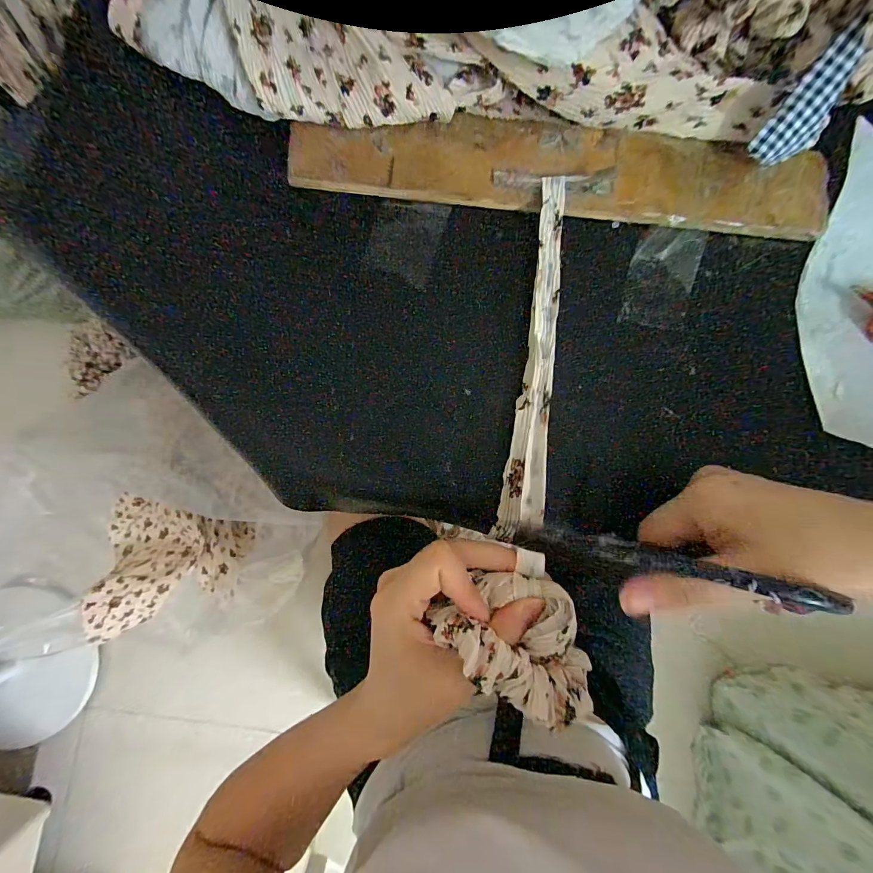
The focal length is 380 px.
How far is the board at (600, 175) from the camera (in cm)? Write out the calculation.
Opposite edges: (287, 141), (829, 199)
True size ≈ 36.9 cm
Size in pixels = √((829 − 287)² + (199 − 141)²) = 545 px
Distance from the camera = focal length × true size / size in pixels = 380 × 36.9 / 545 = 25.7 cm
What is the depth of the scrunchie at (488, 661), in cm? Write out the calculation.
Opposite edges: (425, 619), (576, 619)
True size ≈ 8.1 cm
Size in pixels = 576 − 425 = 151 px
Distance from the camera = focal length × true size / size in pixels = 380 × 8.1 / 151 = 20.4 cm
